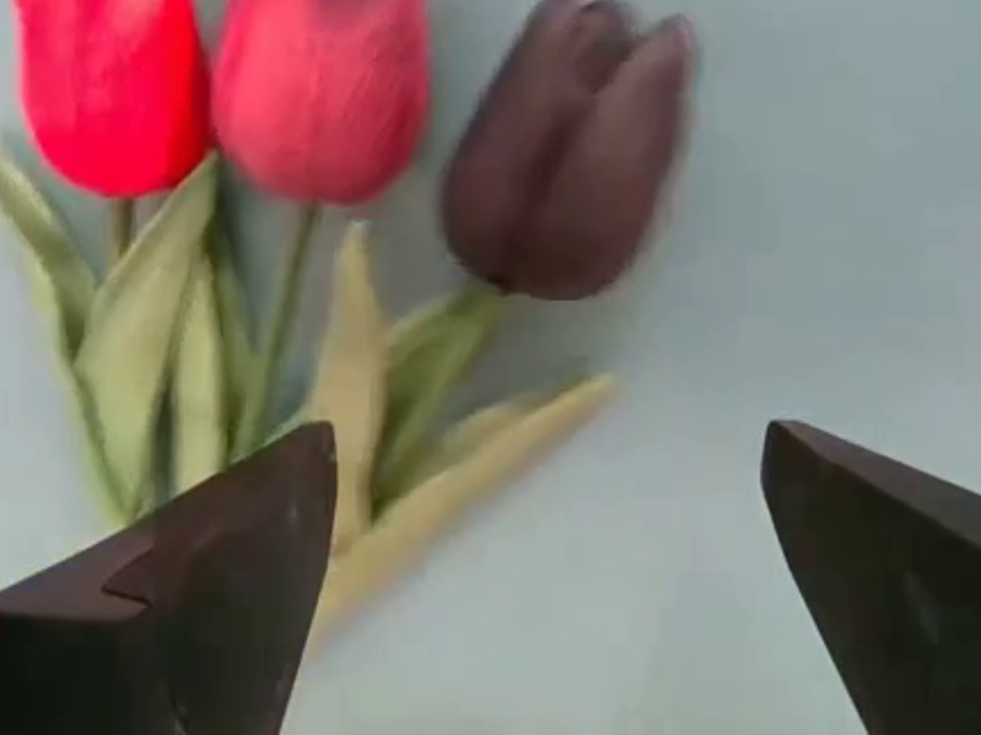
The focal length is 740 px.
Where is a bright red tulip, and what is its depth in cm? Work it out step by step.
Position in the image: (324, 42)
Edge pixels: (217, 60), (426, 60)
Size in pixels = 426 - 217 = 209 px
Real size ~ 2.9 cm
Distance = focal length * real size / size in pixels = 740 * 2.9 / 209 = 10.3 cm
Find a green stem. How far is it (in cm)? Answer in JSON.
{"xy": [262, 372], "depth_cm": 14.5}
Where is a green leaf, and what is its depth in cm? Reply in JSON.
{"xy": [64, 283], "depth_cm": 14.6}
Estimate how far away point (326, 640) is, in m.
0.179
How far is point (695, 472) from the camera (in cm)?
14.2
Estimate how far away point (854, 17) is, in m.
0.109
